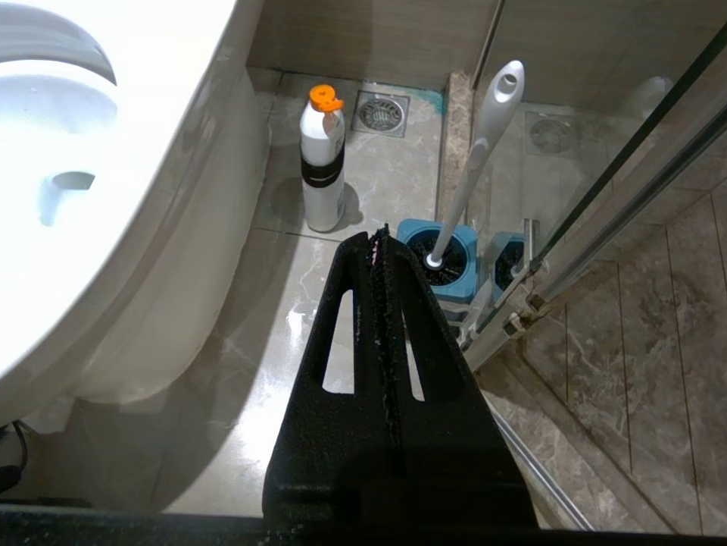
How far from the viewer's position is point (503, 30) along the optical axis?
747 millimetres

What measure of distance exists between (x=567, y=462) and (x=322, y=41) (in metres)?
0.77

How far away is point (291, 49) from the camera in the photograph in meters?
0.90

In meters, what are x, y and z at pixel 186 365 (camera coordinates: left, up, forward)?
(0.258, -0.136, 0.685)

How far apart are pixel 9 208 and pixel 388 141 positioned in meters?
0.60

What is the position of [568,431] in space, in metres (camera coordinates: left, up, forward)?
(-0.264, -0.205, 0.644)

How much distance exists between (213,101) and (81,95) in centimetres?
18.2

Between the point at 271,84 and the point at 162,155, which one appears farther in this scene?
the point at 271,84

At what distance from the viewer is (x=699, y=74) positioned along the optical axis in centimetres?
22.5

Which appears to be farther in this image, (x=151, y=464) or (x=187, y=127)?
(x=151, y=464)

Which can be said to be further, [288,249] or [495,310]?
[288,249]

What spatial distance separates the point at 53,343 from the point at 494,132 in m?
0.36

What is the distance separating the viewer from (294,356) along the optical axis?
2.321ft

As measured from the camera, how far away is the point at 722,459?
661mm

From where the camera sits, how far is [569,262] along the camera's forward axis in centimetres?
34.8

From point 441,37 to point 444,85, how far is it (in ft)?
0.34

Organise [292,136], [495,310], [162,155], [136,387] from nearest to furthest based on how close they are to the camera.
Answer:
[162,155]
[495,310]
[136,387]
[292,136]

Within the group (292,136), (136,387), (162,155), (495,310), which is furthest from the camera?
(292,136)

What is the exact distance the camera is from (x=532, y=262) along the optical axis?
1.308 ft

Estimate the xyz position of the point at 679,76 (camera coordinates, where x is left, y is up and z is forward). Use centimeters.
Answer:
(-14.9, 9.3, 23.9)

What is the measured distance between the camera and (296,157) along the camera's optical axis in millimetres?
861

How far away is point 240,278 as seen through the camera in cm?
75.4

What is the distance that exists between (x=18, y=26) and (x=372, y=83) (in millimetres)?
624
